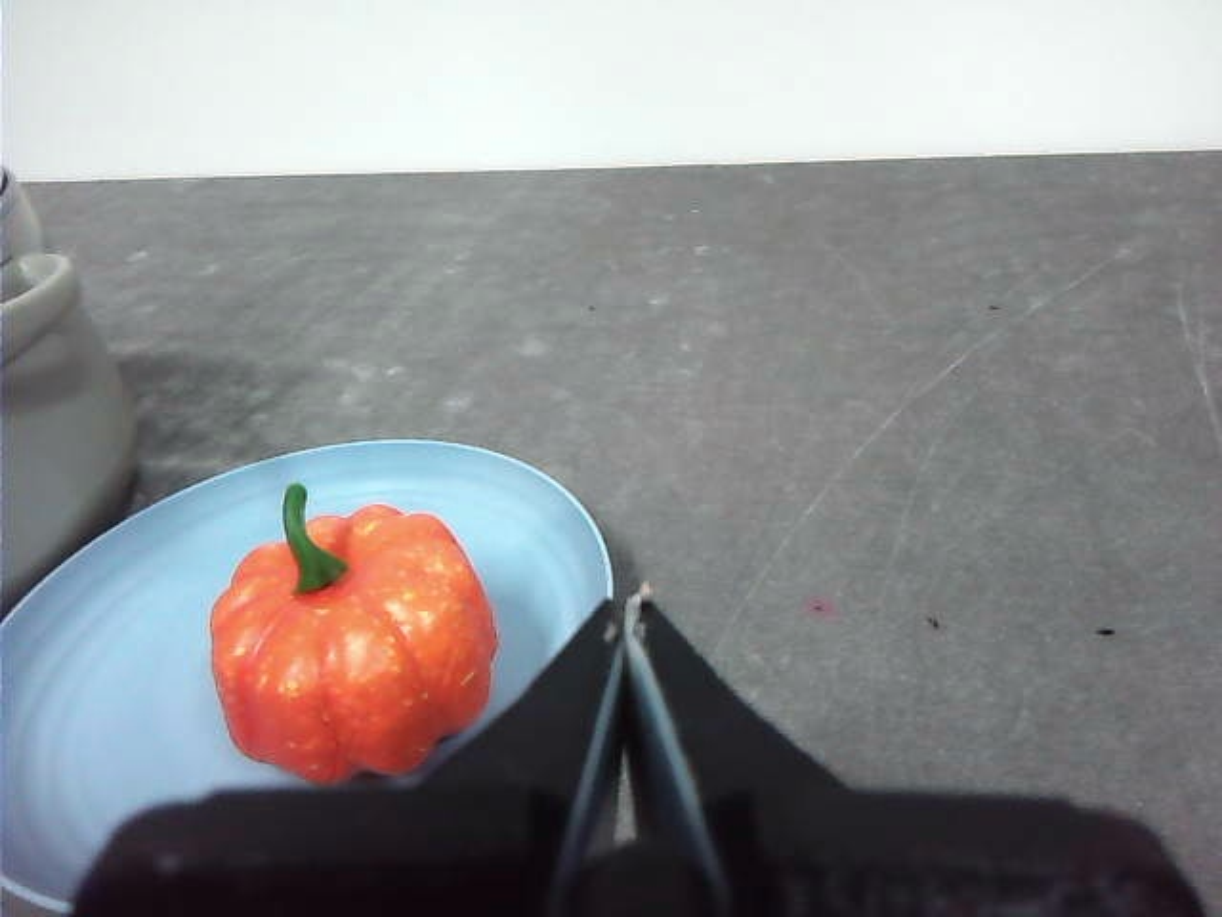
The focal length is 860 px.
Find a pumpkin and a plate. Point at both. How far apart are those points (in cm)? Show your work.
Pumpkin: at (354, 640), depth: about 22.2 cm
Plate: at (115, 633), depth: about 30.1 cm
Difference in the image plane: about 10.8 cm
Depth difference = 30.1 - 22.2 = 7.9 cm
Total distance = sqrt(difference in the image plane^2 + depth difference^2) = sqrt(10.8^2 + 7.9^2) = 13.4 cm
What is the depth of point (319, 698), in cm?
21.8
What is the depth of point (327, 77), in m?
0.747
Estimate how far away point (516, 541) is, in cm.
32.4
